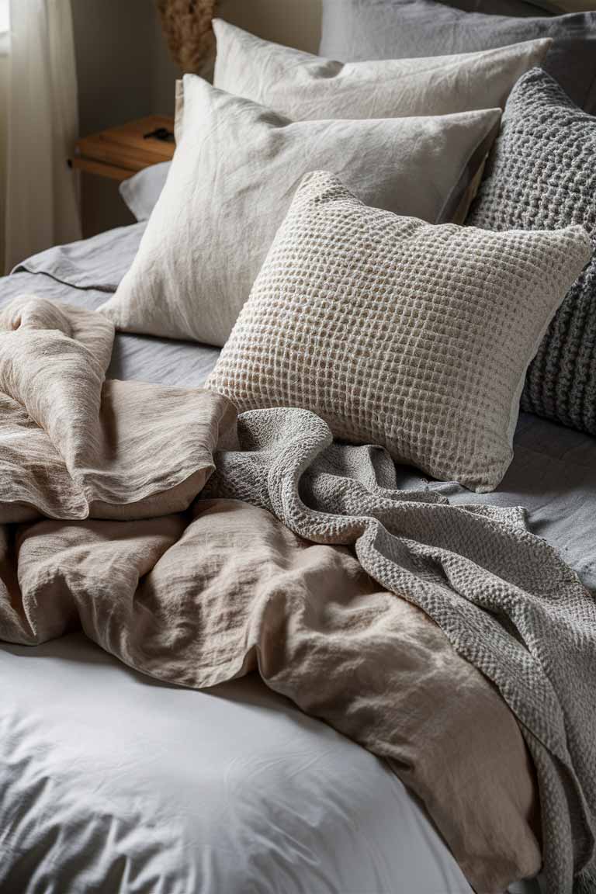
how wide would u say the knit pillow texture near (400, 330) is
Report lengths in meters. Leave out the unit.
0.44

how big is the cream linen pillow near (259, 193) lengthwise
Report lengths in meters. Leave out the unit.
0.76

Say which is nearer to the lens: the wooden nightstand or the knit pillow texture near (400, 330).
knit pillow texture

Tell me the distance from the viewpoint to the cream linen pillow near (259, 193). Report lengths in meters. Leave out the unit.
2.56

